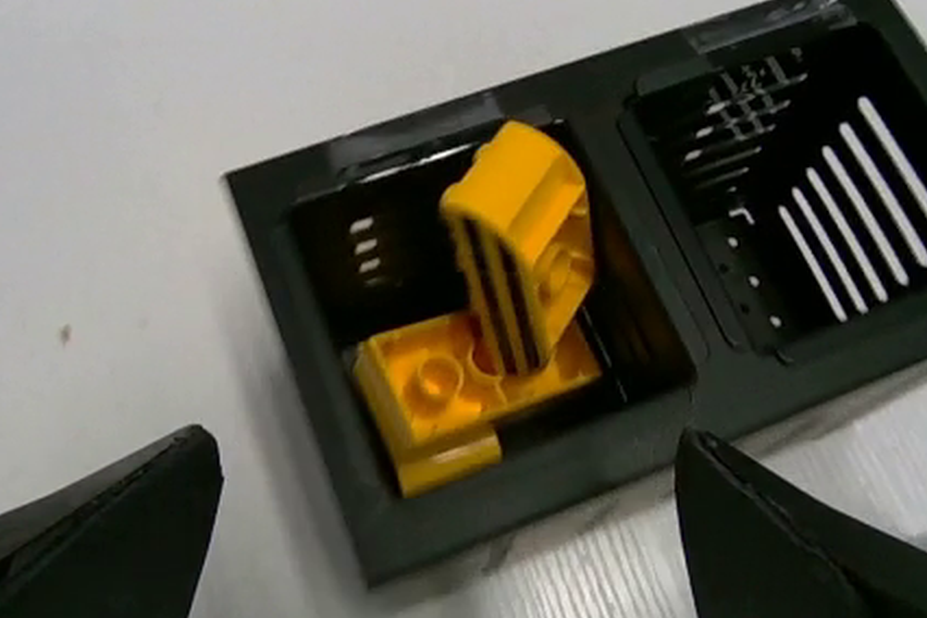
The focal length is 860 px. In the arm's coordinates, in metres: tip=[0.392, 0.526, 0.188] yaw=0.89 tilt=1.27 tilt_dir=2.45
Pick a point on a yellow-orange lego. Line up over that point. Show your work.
Yellow-orange lego: at (516, 212)
Where the gripper would land: (443, 496)
Gap right in the image ~ 0.015 m
Gap up in the image ~ 0.064 m
Image right, in the arm's axes = (cos(yaw), sin(yaw)) = (cos(0.89), sin(0.89)) = (0.629, 0.777)
Image up, in the arm's axes = (-sin(yaw), cos(yaw)) = (-0.777, 0.629)
Move = gap right * image right + gap up * image up = 0.015 * (0.629, 0.777) + 0.064 * (-0.777, 0.629) = (-0.040, 0.052) m
Target = tip + move = (0.392, 0.526) + (-0.040, 0.052) = (0.352, 0.578) m
Distance to move = sqrt((-0.040)**2 + 0.052**2) = 0.066 m
Lined up to begin with (within 0.02 m)? 0.066 >= 0.02, so no
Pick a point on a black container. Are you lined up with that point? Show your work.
Black container: at (812, 223)
Where the gripper would land: (443, 496)
Gap right in the image ~ 0.124 m
Gap up in the image ~ 0.112 m
Image right, in the arm's axes = (cos(yaw), sin(yaw)) = (cos(0.89), sin(0.89)) = (0.629, 0.777)
Image up, in the arm's axes = (-sin(yaw), cos(yaw)) = (-0.777, 0.629)
Move = gap right * image right + gap up * image up = 0.124 * (0.629, 0.777) + 0.112 * (-0.777, 0.629) = (-0.009, 0.167) m
Target = tip + move = (0.392, 0.526) + (-0.009, 0.167) = (0.383, 0.693) m
Distance to move = sqrt((-0.009)**2 + 0.167**2) = 0.167 m
Lined up (within 0.02 m)? 0.167 >= 0.02, so no
